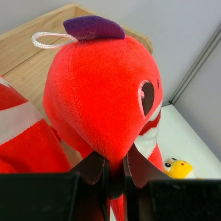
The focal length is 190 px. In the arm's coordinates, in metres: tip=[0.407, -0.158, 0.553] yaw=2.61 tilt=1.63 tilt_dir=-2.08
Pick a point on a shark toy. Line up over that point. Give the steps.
Shark toy: pixel (102, 95)
Going straight down, the gripper lands at: (116, 139)
Error right in the picture ~ -0.020 m
Error up in the picture ~ -0.006 m, ignoring height (the point only appears above the landing spot because of the viewpoint)
Picture right, in the arm's axes = (cos(yaw), sin(yaw)) = (cos(2.61), sin(2.61)) = (-0.862, 0.507)
Picture up, in the arm's axes = (-sin(yaw), cos(yaw)) = (-0.507, -0.862)
Move = error right * picture right + error up * picture up = -0.020 * (-0.862, 0.507) + (-0.006) * (-0.507, -0.862) = (0.020, -0.005) m
New position = tip + move = (0.407, -0.158) + (0.020, -0.005) = (0.427, -0.163) m
Distance to move = sqrt(0.020**2 + (-0.005)**2) = 0.021 m
Lined up to begin with (within 0.02 m)? 0.021 >= 0.02, so no
